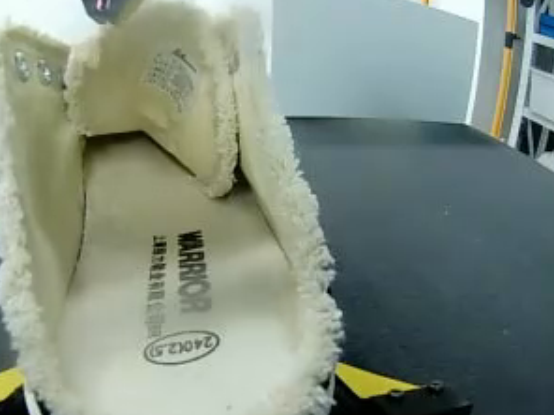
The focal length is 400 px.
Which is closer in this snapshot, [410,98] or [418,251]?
[418,251]

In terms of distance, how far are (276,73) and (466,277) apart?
10.39 inches

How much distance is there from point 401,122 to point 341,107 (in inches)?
3.05

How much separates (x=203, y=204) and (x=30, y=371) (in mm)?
99

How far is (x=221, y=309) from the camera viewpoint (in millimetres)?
100

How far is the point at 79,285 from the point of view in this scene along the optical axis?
10.7cm

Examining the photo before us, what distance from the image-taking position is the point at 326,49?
36.9 cm

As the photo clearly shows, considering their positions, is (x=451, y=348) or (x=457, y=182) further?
(x=457, y=182)

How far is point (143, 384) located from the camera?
2.79 inches

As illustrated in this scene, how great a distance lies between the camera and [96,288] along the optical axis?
10.6cm

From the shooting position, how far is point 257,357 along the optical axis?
8.0 centimetres

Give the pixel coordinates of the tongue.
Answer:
(161,85)

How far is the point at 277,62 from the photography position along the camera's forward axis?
0.360 m

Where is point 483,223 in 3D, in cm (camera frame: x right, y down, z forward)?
(13.7, 0.8, 23.2)

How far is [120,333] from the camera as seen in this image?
8.8 cm

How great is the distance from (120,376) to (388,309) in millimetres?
112

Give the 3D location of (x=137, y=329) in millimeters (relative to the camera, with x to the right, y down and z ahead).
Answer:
(-34, 31, 90)
